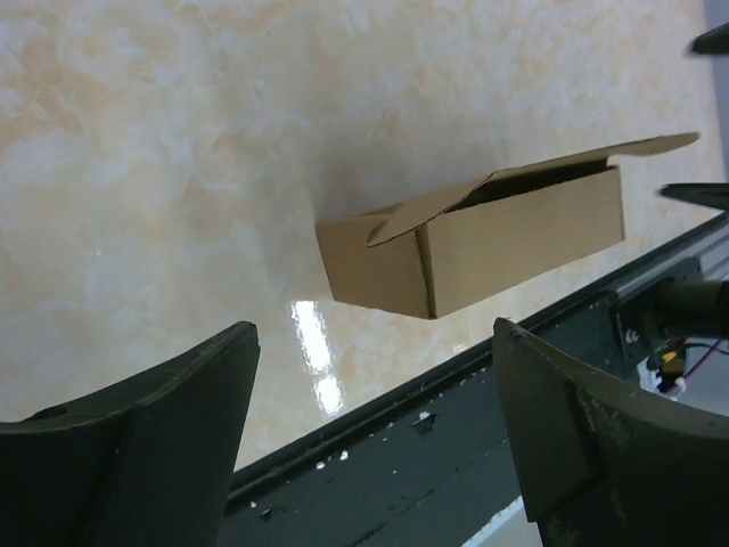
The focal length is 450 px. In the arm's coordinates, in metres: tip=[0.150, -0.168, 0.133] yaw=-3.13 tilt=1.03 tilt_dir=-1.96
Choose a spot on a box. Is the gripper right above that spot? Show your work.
Box: pixel (424, 256)
Spot straight below the gripper: (256, 315)
Offset right in the image ≈ 0.047 m
Offset up in the image ≈ 0.028 m
Image right, in the arm's axes = (cos(yaw), sin(yaw)) = (cos(-3.13), sin(-3.13)) = (-1.000, -0.012)
Image up, in the arm's axes = (-sin(yaw), cos(yaw)) = (0.012, -1.000)
Move = offset right * image right + offset up * image up = 0.047 * (-1.000, -0.012) + 0.028 * (0.012, -1.000) = (-0.047, -0.029) m
Goal = tip + move = (0.150, -0.168) + (-0.047, -0.029) = (0.103, -0.197) m
Length of the move = sqrt((-0.047)^2 + (-0.029)^2) = 0.055 m
Lined up (within 0.02 m)? 0.055 >= 0.02, so no
